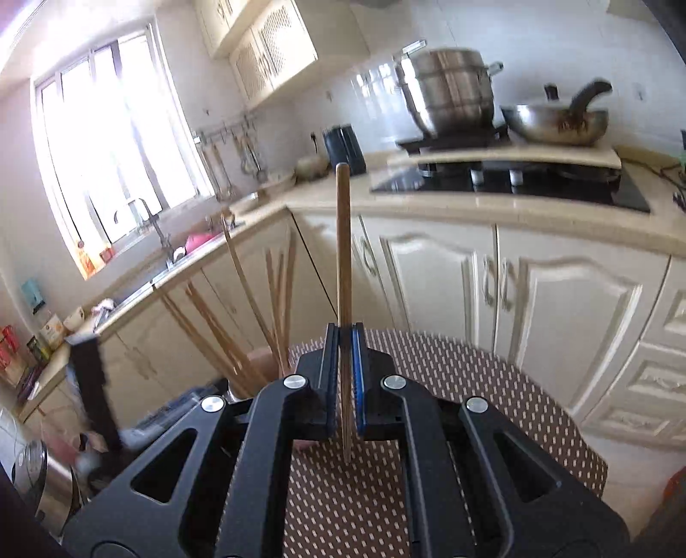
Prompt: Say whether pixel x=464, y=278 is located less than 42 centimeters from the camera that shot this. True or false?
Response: false

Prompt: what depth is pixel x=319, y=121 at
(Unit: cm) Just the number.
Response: 147.0

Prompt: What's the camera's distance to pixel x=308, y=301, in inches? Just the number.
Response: 48.1

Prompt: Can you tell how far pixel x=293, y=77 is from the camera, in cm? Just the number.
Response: 100.3

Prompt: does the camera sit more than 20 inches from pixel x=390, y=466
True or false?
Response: false

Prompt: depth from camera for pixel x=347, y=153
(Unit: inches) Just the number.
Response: 41.5

